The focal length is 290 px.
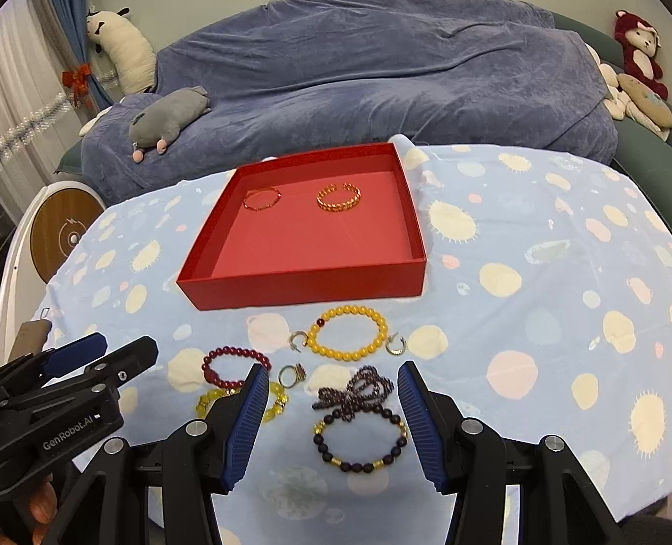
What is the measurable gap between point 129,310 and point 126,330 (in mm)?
35

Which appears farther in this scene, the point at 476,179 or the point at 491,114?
the point at 491,114

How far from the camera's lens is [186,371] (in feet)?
0.84

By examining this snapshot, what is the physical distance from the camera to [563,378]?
0.19 meters

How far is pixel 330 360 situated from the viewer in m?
0.24

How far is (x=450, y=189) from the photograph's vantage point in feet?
1.25

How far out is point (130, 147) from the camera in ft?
3.18

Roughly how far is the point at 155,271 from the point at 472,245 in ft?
1.37

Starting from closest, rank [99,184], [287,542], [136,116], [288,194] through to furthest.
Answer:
[287,542]
[288,194]
[136,116]
[99,184]

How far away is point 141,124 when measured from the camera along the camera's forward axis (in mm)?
891

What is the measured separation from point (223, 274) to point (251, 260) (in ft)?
0.12

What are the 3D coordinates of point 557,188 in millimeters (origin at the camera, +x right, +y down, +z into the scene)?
(347, -140, 356)

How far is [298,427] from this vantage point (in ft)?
0.68

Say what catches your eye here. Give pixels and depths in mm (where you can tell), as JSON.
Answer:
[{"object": "red box", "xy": [303, 282], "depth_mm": 261}, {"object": "bunched purple bead string", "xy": [354, 392]}, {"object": "small ring", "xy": [292, 375]}, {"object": "yellow bead bracelet", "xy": [347, 334]}]

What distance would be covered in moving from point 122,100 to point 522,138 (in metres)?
1.85

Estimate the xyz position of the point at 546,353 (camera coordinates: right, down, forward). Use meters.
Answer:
(0.186, 0.067, 0.206)

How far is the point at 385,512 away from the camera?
0.499 feet

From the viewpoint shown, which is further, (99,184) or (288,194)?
(99,184)
